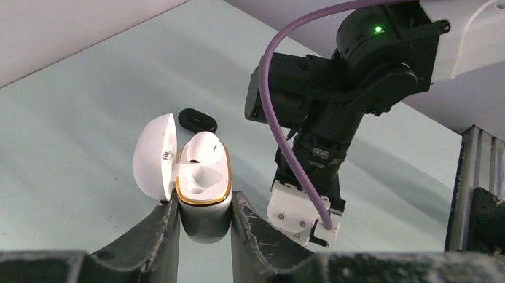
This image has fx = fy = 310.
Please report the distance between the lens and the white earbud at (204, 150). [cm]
13.7 cm.
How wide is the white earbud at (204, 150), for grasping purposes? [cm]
1.5 cm.
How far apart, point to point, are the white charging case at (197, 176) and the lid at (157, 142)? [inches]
0.9 in.
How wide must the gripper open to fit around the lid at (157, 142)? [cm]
1.8 cm.
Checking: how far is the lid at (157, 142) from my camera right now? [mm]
131 mm.
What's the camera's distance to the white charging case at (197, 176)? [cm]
13.0 cm.
